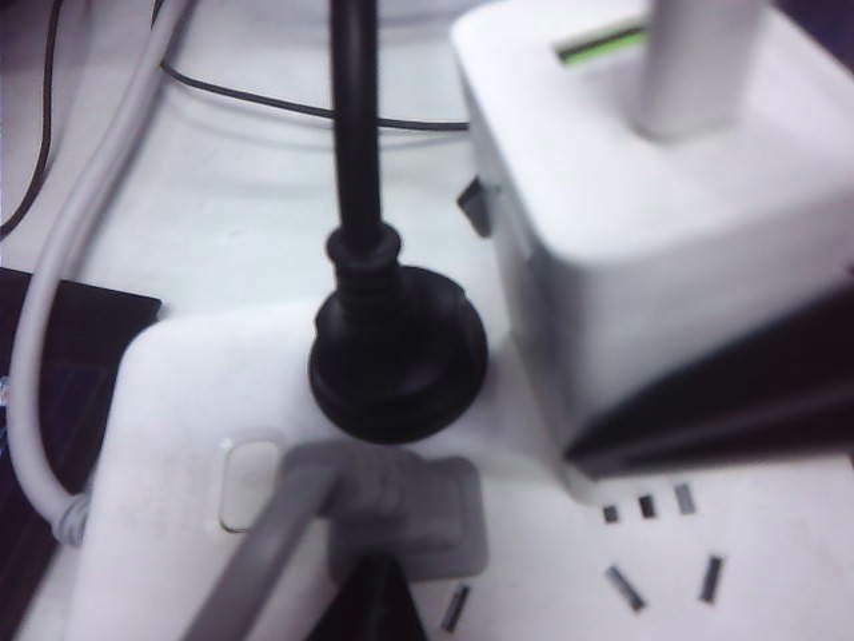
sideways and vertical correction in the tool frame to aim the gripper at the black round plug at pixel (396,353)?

right: 0.2 centimeters, up: 2.5 centimeters

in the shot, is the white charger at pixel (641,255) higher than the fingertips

yes

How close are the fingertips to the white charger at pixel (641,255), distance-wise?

about 6.7 centimeters

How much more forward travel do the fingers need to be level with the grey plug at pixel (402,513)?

about 0.7 centimeters

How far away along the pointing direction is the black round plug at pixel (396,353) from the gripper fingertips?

about 2.3 centimeters

